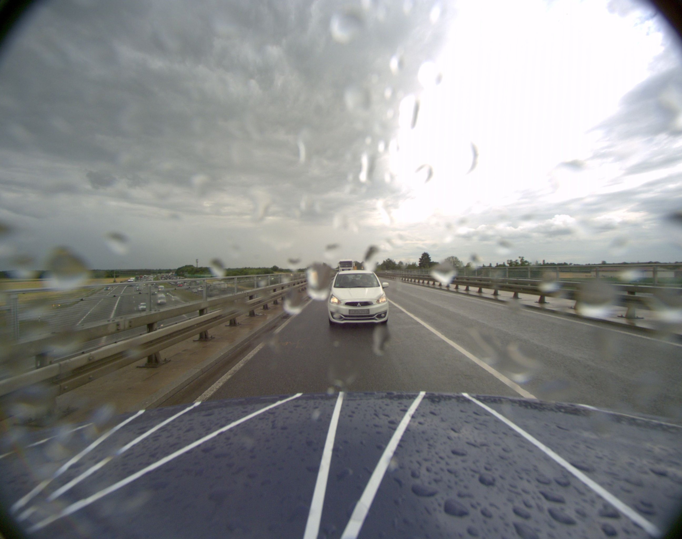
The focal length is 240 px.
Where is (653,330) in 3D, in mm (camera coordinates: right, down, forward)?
(6977, 1304, 5363)

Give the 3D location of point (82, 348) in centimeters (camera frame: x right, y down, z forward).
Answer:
(-290, 85, 268)

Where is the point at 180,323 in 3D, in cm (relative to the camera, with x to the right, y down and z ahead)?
(-290, 91, 429)

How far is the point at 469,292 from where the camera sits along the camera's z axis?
45.2ft

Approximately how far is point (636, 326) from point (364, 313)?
21.3 ft

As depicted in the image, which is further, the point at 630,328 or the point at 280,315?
the point at 280,315

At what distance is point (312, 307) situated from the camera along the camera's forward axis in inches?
413

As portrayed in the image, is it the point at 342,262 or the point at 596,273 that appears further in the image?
the point at 342,262

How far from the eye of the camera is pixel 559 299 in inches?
298

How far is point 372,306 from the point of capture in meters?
6.50

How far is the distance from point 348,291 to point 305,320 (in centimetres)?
191

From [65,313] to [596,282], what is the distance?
15.9 metres

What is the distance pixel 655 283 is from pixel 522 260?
54.8 meters

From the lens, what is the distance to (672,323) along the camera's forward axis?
5.97 meters

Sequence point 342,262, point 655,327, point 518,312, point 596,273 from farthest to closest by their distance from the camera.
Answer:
point 342,262 → point 596,273 → point 518,312 → point 655,327

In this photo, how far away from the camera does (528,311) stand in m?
8.11

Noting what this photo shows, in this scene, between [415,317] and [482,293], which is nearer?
[415,317]

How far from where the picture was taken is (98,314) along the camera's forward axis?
13.0ft

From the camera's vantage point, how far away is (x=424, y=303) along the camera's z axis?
422 inches

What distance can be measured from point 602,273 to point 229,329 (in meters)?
13.8

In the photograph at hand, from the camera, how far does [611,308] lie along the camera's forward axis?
20.2 ft

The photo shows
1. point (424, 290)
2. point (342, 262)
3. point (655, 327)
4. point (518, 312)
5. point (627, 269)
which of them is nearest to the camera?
point (655, 327)

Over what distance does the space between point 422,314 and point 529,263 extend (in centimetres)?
5768
